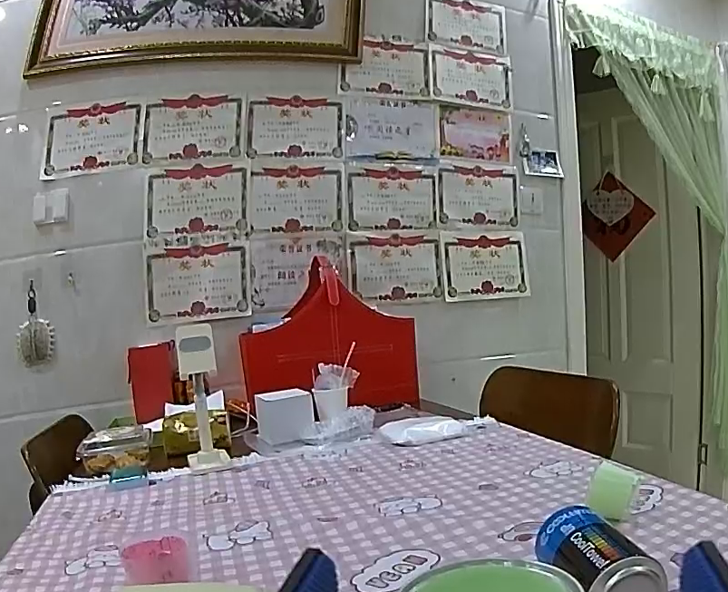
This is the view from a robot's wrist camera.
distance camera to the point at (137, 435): 3.1 feet.
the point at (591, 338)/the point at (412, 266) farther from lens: The point at (591, 338).
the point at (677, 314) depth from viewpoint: 7.1 feet.
